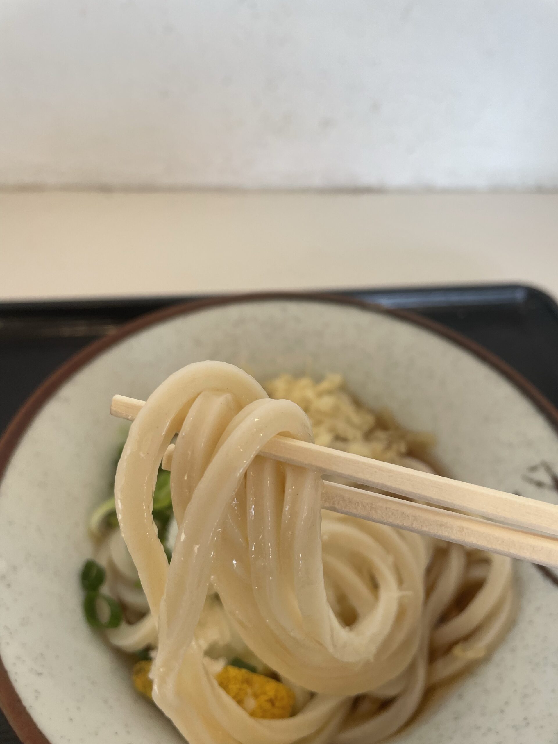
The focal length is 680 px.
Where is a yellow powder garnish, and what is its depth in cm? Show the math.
Location: (257, 692)
Edges: (217, 674), (291, 710)
Apparent span = sqrt((291 - 217)**2 + (710 - 674)**2) = 82 px
True span ~ 2.3 cm
Distance = focal length * true span / apparent span = 680 * 2.3 / 82 = 19.1 cm
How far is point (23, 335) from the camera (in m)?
0.28
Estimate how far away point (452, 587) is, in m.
0.21
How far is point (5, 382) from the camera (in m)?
0.26
